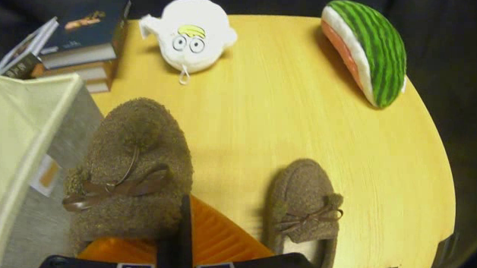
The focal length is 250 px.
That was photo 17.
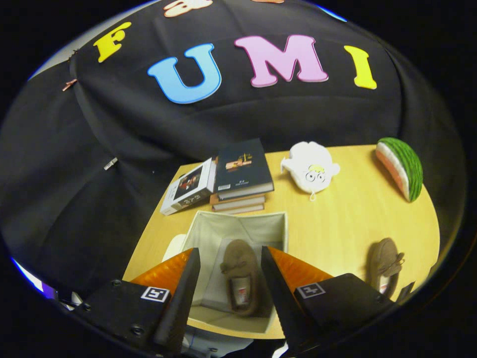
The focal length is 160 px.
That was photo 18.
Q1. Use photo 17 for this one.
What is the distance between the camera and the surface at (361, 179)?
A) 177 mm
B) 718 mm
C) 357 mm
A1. C

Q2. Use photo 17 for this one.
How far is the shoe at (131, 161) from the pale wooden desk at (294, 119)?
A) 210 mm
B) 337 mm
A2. B

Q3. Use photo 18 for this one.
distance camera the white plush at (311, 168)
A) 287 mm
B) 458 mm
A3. B

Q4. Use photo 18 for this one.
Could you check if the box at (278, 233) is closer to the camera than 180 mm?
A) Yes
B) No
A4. B

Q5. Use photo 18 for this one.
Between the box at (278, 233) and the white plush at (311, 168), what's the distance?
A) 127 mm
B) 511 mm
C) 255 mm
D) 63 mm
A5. C

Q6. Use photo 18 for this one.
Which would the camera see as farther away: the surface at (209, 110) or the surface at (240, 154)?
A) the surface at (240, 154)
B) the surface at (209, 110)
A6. B

